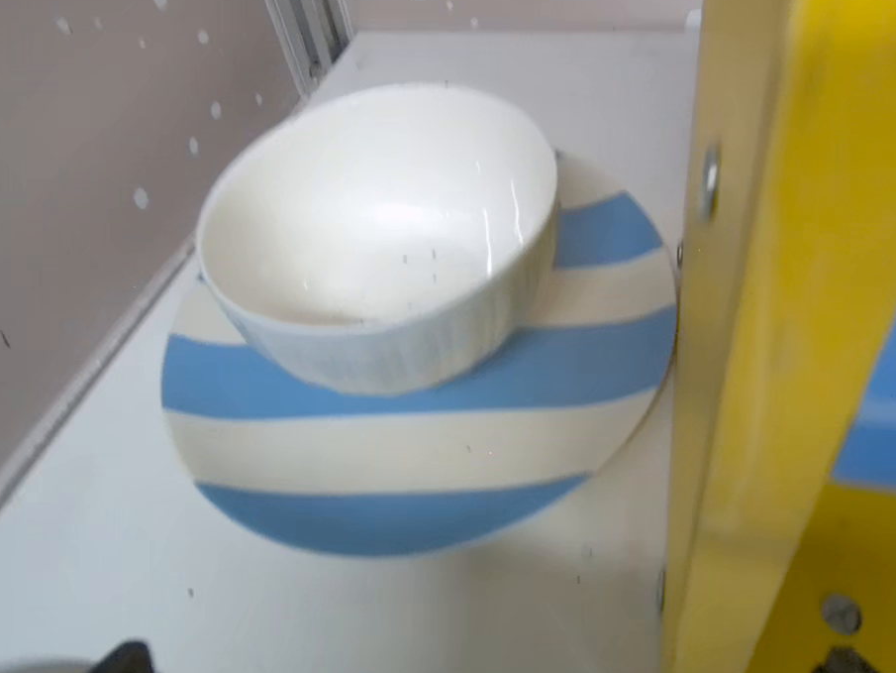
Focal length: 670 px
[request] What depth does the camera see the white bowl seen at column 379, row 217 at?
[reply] Approximately 270 mm
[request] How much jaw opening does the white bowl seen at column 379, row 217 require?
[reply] Approximately 115 mm
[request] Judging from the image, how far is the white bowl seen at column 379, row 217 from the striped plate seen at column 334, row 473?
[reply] Approximately 97 mm
